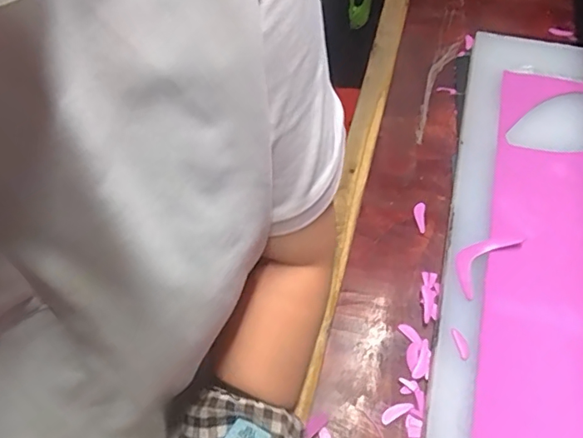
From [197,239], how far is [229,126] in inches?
2.18

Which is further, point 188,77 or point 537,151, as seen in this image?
point 537,151

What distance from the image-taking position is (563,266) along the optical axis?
0.463 m

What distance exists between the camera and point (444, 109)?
633 mm

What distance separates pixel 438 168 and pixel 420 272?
138 mm

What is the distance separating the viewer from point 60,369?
0.245 metres

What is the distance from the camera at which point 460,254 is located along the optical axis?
1.538 ft

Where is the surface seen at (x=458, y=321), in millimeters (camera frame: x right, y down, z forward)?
(142, 87, 434)

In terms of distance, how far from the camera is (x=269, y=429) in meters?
0.314

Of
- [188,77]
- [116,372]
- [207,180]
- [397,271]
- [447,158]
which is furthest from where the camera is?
[447,158]

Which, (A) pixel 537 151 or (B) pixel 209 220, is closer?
(B) pixel 209 220

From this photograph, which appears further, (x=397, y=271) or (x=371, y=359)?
(x=397, y=271)

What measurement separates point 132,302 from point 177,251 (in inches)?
1.21

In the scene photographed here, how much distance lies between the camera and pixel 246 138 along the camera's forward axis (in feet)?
0.756

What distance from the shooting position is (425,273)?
0.495 m

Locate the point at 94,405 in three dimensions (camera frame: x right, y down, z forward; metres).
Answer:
(-0.102, 0.097, 0.266)

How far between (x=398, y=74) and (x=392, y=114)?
0.093m

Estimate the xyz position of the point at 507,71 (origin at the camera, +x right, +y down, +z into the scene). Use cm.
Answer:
(26.2, -17.9, 61.9)

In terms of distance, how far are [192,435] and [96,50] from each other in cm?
24.1

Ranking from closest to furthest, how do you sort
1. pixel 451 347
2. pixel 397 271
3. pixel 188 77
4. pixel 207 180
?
1. pixel 188 77
2. pixel 207 180
3. pixel 451 347
4. pixel 397 271

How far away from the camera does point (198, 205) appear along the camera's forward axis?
0.765 ft

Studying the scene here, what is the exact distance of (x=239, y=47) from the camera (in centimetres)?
20.4

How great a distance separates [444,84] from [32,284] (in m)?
0.576
